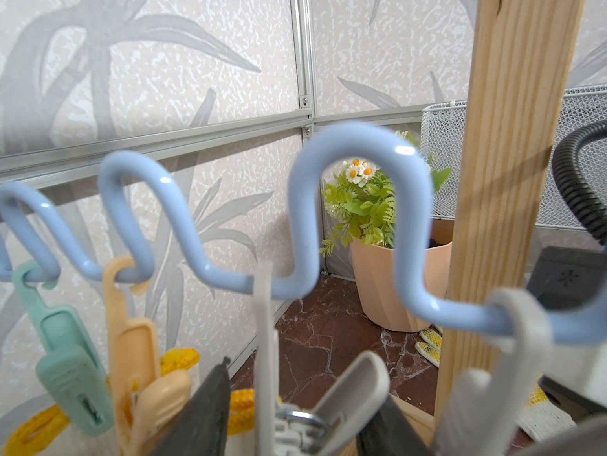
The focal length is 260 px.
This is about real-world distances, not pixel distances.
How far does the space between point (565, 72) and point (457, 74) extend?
419 millimetres

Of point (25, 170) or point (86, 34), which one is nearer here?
point (25, 170)

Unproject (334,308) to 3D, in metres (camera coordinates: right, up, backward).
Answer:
(0.069, -0.169, -0.601)

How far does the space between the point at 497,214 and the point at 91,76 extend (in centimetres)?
40.7

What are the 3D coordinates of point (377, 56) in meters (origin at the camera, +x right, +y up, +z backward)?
(0.151, 0.330, -0.548)

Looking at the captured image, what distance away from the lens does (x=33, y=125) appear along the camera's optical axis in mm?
241

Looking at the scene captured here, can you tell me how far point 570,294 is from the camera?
0.097 m

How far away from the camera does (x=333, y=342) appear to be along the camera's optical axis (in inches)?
20.36

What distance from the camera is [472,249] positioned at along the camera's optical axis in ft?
0.698

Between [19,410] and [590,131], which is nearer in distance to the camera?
[590,131]

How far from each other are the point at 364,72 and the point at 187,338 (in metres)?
0.594

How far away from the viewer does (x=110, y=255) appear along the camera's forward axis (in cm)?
31.2

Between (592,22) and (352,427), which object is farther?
(592,22)

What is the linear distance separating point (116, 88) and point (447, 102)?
0.551 meters

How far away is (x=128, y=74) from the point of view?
308 millimetres

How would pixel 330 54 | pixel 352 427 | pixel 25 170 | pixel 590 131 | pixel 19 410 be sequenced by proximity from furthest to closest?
pixel 330 54, pixel 19 410, pixel 25 170, pixel 590 131, pixel 352 427

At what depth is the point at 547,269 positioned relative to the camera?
0.351 feet

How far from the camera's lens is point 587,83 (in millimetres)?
431

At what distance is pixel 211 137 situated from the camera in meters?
0.379

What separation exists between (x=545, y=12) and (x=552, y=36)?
0.012 metres

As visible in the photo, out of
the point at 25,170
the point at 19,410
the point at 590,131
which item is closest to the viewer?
the point at 590,131

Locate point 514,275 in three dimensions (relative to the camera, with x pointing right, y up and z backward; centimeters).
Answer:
(15.6, -3.3, -20.4)

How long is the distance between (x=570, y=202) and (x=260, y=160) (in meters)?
0.475
